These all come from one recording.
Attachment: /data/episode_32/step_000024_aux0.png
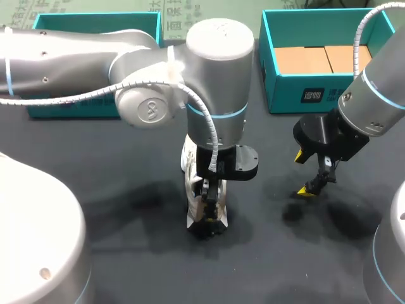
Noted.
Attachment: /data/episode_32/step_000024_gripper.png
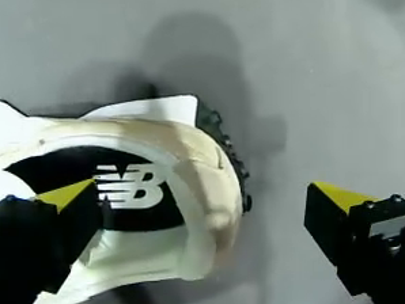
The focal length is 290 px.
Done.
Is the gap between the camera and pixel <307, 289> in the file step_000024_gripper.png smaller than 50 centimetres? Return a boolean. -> true
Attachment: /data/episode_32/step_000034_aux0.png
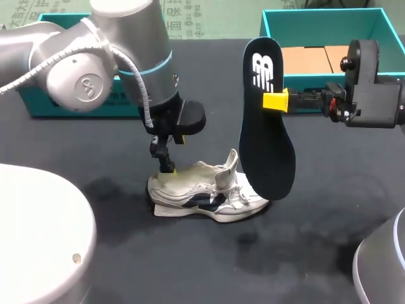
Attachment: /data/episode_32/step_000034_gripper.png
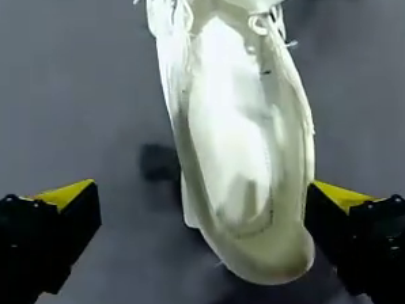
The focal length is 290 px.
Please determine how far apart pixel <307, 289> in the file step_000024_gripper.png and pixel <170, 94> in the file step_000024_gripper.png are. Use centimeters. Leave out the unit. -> 24.5
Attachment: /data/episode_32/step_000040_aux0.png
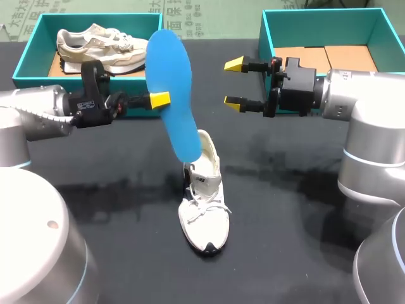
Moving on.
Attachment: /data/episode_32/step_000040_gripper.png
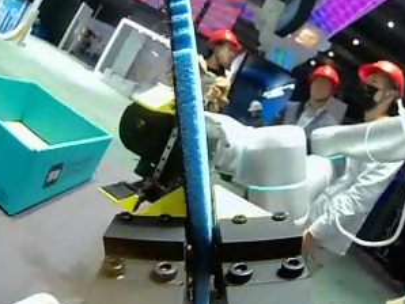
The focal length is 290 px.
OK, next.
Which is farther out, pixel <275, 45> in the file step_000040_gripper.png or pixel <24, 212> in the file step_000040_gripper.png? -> pixel <275, 45> in the file step_000040_gripper.png
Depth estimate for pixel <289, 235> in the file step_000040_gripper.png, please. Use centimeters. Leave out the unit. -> 7.7
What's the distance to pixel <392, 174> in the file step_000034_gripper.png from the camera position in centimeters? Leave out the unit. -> 25.1
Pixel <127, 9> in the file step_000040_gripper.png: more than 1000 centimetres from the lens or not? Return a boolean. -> false
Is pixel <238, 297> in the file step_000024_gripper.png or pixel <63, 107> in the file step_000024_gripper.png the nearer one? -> pixel <63, 107> in the file step_000024_gripper.png
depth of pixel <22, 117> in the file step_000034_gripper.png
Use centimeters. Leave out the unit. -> 23.8
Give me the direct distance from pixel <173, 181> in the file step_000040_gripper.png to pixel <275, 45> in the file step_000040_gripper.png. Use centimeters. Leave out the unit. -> 695.7
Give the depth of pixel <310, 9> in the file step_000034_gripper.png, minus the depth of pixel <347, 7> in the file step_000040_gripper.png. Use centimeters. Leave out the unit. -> -467.2
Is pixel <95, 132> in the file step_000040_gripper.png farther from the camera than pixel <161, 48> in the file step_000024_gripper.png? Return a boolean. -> true
